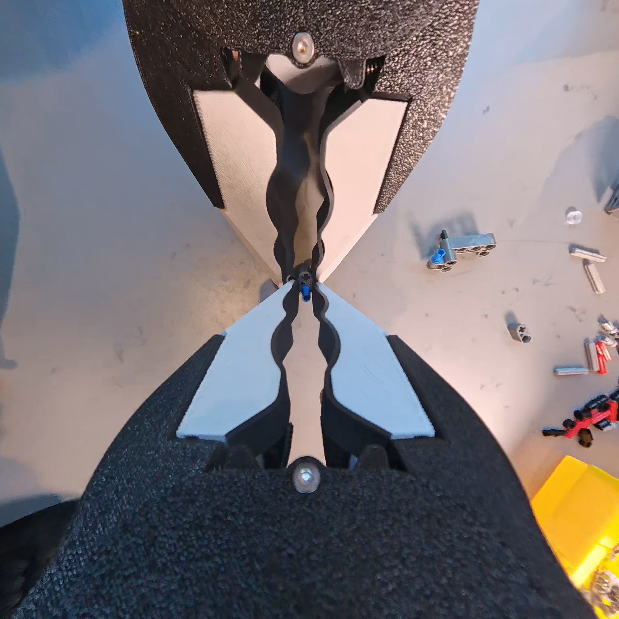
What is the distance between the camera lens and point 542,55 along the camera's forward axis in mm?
153

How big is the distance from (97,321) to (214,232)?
0.094m

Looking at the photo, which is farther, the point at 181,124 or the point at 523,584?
the point at 181,124

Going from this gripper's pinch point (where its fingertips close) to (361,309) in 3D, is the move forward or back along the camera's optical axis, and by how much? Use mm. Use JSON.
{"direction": "forward", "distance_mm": 23}

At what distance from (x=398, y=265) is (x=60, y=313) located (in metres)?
0.217

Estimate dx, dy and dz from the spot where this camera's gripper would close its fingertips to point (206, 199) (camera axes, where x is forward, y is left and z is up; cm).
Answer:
(0.3, 6.2, 5.2)

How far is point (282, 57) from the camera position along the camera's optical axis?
0.090 metres

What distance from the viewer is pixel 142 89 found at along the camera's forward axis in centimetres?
14.3

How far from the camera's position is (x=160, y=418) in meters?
0.067

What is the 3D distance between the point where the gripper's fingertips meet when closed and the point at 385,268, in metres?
0.055

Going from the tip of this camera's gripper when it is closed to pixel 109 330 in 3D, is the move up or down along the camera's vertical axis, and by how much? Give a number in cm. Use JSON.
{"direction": "down", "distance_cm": 2.8}

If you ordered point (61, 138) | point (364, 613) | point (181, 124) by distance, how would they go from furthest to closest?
point (61, 138), point (181, 124), point (364, 613)

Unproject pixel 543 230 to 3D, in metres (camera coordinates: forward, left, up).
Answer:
(0.174, -0.156, 0.053)

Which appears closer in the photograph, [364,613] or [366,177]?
[364,613]

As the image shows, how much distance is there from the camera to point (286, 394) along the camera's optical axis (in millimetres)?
75

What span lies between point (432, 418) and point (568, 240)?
0.195m

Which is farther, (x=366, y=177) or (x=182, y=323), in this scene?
(x=182, y=323)

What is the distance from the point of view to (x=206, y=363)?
3.27 inches

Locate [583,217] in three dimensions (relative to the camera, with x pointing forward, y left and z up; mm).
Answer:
(173, -183, 61)

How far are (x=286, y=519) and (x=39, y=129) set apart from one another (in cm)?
22.1

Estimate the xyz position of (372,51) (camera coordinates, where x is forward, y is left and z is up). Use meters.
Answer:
(0.069, -0.017, 0.068)

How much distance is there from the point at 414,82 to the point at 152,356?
0.192 metres

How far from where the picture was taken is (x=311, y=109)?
0.150 metres

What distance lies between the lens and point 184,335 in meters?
0.171

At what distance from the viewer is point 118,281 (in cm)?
16.1

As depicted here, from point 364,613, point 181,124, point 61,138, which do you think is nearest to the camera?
point 364,613

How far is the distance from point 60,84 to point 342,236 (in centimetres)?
17.3
